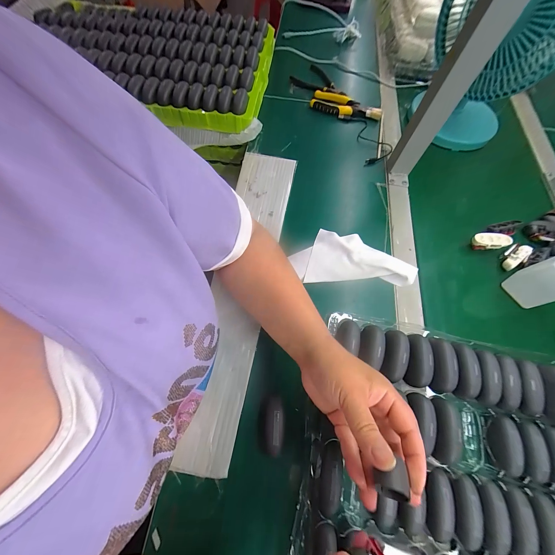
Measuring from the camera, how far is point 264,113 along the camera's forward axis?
24.54 inches

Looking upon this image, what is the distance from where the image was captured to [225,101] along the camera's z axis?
1.604ft

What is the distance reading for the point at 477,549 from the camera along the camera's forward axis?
25.0cm

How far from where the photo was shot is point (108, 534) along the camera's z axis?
0.609 ft

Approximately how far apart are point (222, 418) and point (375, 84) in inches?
31.84

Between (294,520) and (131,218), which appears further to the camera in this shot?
(294,520)

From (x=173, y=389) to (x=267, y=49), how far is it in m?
0.756

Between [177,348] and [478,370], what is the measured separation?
371mm

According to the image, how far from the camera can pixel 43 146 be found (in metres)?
0.119

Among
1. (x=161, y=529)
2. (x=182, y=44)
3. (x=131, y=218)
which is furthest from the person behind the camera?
(x=182, y=44)

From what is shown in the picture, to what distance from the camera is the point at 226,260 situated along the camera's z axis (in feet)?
0.959

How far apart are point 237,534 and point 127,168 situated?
375 millimetres

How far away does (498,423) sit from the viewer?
304 mm

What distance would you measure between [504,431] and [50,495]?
0.465 m

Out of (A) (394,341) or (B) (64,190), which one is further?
(A) (394,341)

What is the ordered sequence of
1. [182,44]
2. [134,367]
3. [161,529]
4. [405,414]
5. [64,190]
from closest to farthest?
[64,190]
[134,367]
[405,414]
[161,529]
[182,44]

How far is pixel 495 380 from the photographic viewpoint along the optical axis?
0.981 feet

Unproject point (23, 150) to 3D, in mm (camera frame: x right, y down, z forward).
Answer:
(-124, -62, 114)

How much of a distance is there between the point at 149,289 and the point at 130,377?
0.072 metres

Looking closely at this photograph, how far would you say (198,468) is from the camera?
28.8 centimetres

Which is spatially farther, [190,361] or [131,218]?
[190,361]

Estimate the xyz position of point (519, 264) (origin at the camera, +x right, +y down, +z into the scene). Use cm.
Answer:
(41.3, -2.1, 39.9)

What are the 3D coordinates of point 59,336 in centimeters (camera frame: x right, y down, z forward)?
(-13.4, 3.6, 14.4)
